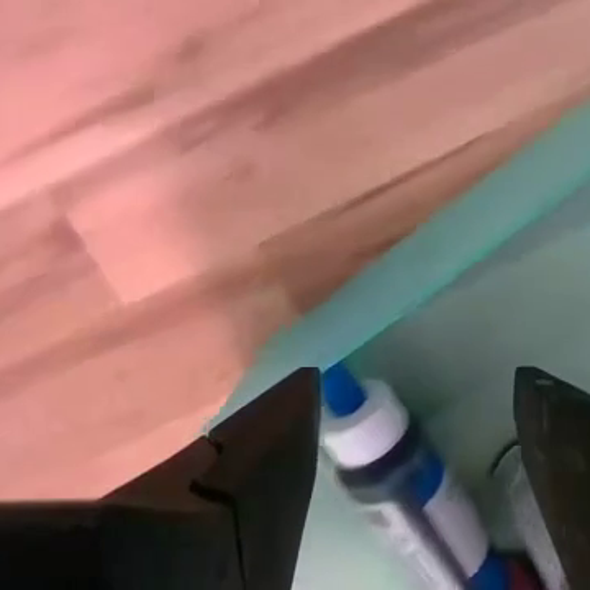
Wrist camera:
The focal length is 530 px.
**Question:** Does the blue-tipped bottle located at (408, 494) fall inside the right half of the frame?
**Answer:** yes

**Question:** If the blue-tipped bottle located at (408, 494) were pushed to the right in the image, would it end up nearer the photo's centre?
**Answer:** no

